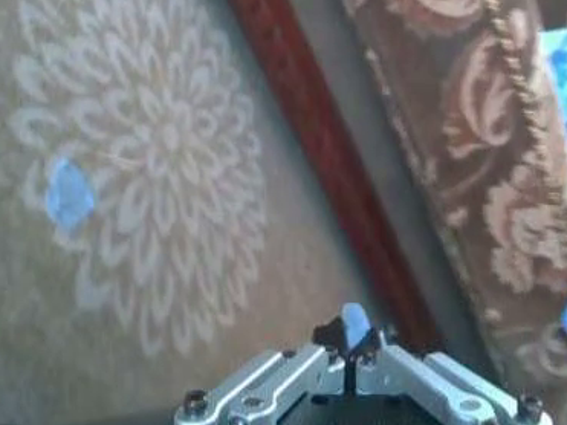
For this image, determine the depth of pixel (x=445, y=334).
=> 103.2 cm
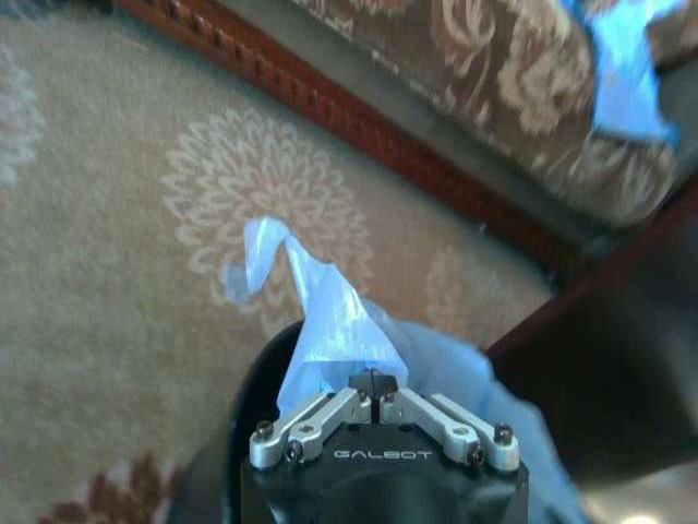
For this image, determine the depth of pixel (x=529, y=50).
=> 67.1 cm
